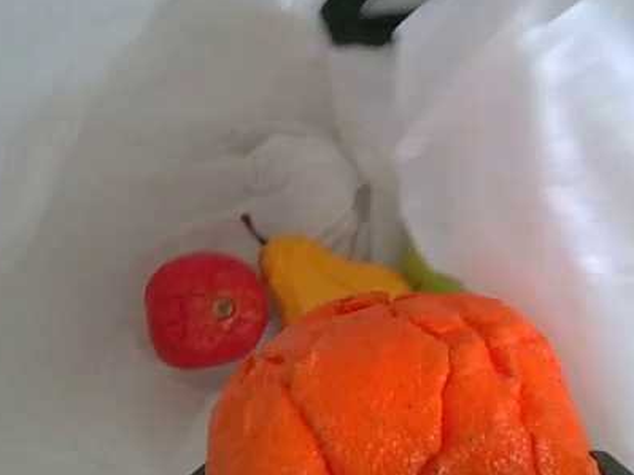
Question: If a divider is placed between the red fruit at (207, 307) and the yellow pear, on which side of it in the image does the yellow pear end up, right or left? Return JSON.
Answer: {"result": "right"}

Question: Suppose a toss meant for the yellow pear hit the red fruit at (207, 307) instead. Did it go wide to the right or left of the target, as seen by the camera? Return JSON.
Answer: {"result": "left"}

